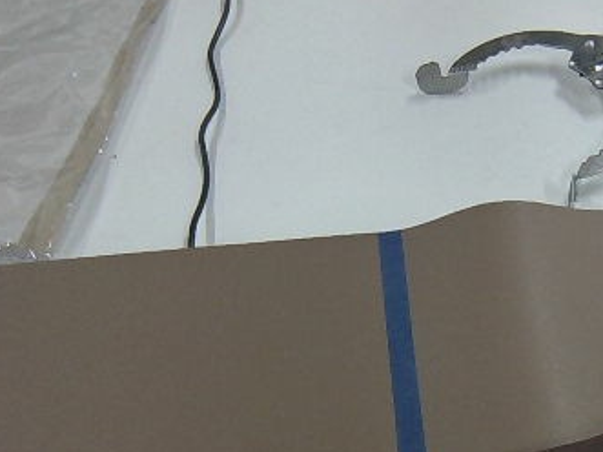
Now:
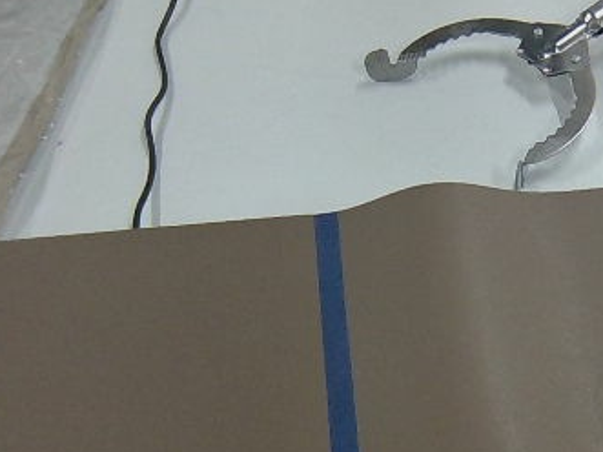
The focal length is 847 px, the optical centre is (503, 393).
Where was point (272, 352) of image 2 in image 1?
[338, 373]
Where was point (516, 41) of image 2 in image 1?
[567, 53]
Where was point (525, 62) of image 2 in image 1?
[577, 75]
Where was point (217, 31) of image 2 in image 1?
[268, 44]
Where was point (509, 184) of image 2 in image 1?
[563, 200]
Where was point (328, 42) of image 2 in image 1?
[379, 55]
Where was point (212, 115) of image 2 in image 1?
[264, 129]
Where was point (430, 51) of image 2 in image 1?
[481, 64]
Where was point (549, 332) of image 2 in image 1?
out of view
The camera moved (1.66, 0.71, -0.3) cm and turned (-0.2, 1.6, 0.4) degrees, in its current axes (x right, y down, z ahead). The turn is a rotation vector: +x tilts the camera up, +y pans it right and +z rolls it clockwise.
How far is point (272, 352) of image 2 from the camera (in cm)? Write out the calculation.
Same point in image 1: (338, 373)
Lens distortion: small
Corrected for the turn = (338, 373) rotated by (0.2, -1.6, -0.4) degrees = (313, 371)
Disparity in x = 313 − 272 = 41 px
Pixels from centre = 313 − 503 = -190 px
Depth = (focal length × move right − pixels from centre × move ahead) / disparity = (847 × 1.66 − (-190) × (-0.3)) / 41 = (1406.02 − 57) / 41 = 1349.02 / 41 = 32.9 cm
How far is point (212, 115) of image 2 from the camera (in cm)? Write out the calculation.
Same point in image 1: (264, 129)
Lens distortion: small
Corrected for the turn = (264, 129) rotated by (0.2, -1.6, -0.4) degrees = (236, 125)
Disparity in x = 236 − 212 = 24 px
Pixels from centre = 236 − 503 = -267 px
Depth = (focal length × move right − pixels from centre × move ahead) / disparity = (847 × 1.66 − (-267) × (-0.3)) / 24 = (1406.02 − 80.1) / 24 = 1325.92 / 24 = 55.2 cm
